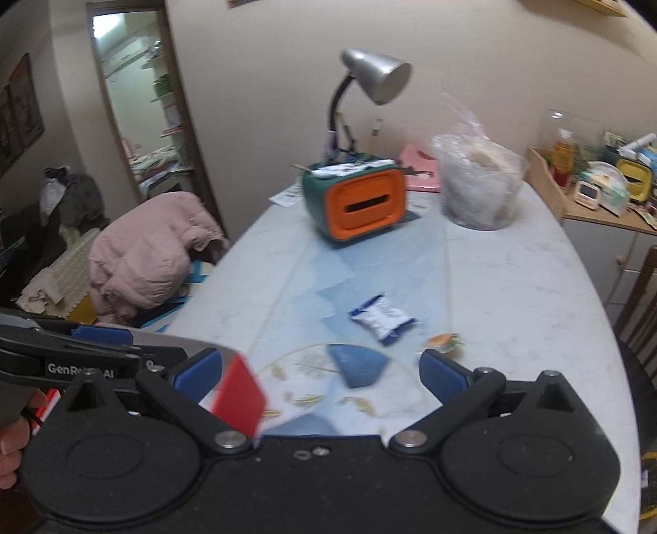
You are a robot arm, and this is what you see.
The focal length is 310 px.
[request] Which of these two is further from the camera: the spot at column 433, row 89, the spot at column 157, row 318?
(A) the spot at column 433, row 89
(B) the spot at column 157, row 318
[reply] (B) the spot at column 157, row 318
[request] Where along the depth axis is the spot at column 485, row 472, counting from the camera?
(A) 38.9 centimetres
(B) 18.6 centimetres
(C) 8.9 centimetres
(D) 4.2 centimetres
[reply] (D) 4.2 centimetres
[request] How far back from the lens is the spot at column 286, row 101?
(A) 305.7 centimetres
(B) 51.2 centimetres
(C) 92.9 centimetres
(D) 168.5 centimetres
[reply] (C) 92.9 centimetres
[request] Please report the distance between the lens and the spot at column 127, row 171.
(A) 22.2 centimetres
(B) 173.2 centimetres
(C) 87.3 centimetres
(D) 44.0 centimetres
[reply] (B) 173.2 centimetres
[request] farther from camera: the spot at column 488, row 220 than the spot at column 400, row 305?
(A) No
(B) Yes
[reply] (B) Yes
[request] How long would a straight line from the spot at column 127, row 171 to the spot at column 485, row 472 be?
(A) 233.9 centimetres
(B) 131.7 centimetres
(C) 415.5 centimetres
[reply] (A) 233.9 centimetres
[request] How far apart are the spot at column 433, row 89 and the spot at column 157, row 318 in real space, point to point?
(A) 34.1 centimetres
(B) 118.9 centimetres
(C) 222.1 centimetres
(D) 63.7 centimetres
[reply] (B) 118.9 centimetres
